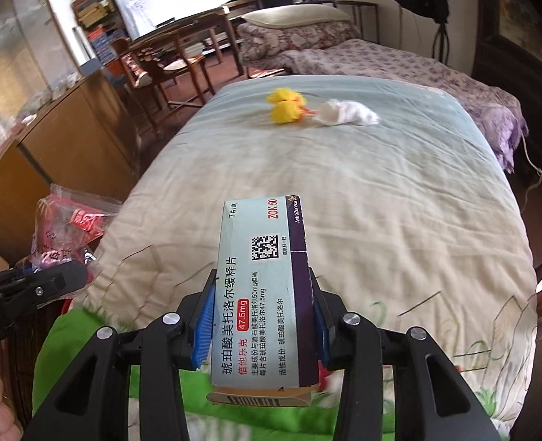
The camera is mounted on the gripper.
between the point at 272,41 and the point at 452,137 which is further from camera
the point at 272,41
Estimate depth: the point at 105,298. Roughly is fine.
178 mm
From where the camera stands, is the point at 435,262 or the point at 211,56 closer?
the point at 435,262
By how much does the camera's distance to the point at 203,83 exceed its distance to the point at 365,249? Roughly is fine.
1729 mm
What's the spatial distance between the point at 365,249 and the point at 211,56? Roughly is fine.
3452 mm
